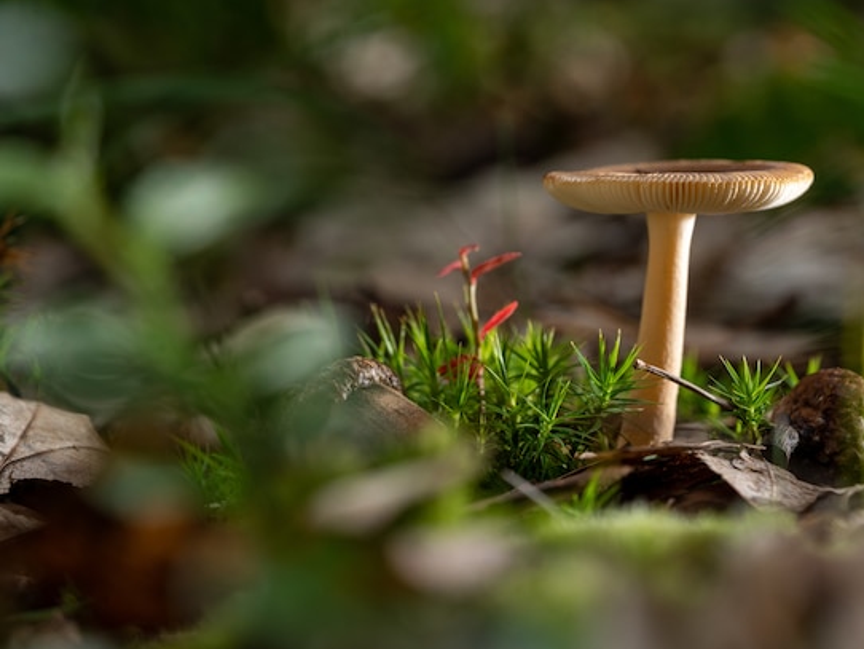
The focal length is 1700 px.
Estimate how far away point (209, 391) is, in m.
0.357
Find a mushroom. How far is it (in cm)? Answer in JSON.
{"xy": [671, 249], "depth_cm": 52.5}
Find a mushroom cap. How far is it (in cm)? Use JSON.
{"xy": [681, 185], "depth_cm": 48.3}
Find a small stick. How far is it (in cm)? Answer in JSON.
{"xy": [683, 383], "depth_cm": 46.3}
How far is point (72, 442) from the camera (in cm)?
49.8
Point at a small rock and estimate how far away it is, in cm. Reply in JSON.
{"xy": [361, 405], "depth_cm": 46.2}
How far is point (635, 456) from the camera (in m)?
0.449
